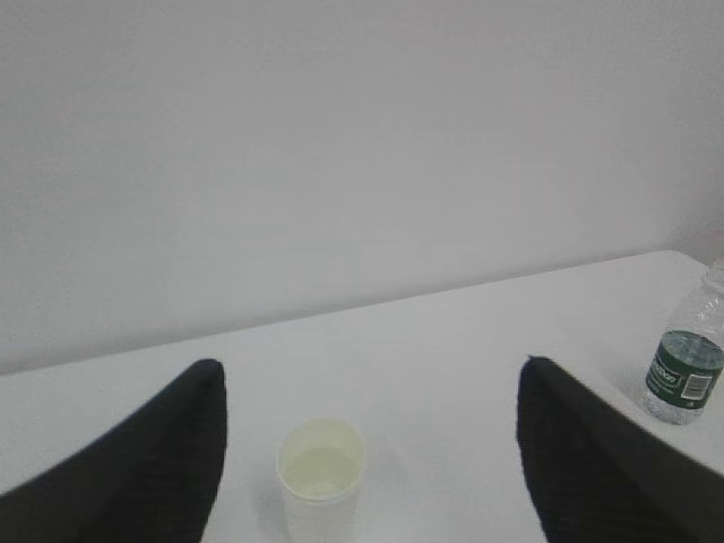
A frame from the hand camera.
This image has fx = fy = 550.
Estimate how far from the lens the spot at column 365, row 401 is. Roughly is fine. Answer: About 22 inches
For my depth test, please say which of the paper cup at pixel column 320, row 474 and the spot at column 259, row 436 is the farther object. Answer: The spot at column 259, row 436
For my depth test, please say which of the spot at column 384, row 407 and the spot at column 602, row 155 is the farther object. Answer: The spot at column 602, row 155
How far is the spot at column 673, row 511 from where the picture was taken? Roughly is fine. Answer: About 3 inches
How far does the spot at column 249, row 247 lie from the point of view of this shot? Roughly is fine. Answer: About 25 inches
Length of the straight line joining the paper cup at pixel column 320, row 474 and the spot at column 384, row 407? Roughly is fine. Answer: About 5 inches
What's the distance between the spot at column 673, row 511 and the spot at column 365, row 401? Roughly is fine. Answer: About 20 inches
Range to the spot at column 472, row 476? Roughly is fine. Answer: About 19 inches
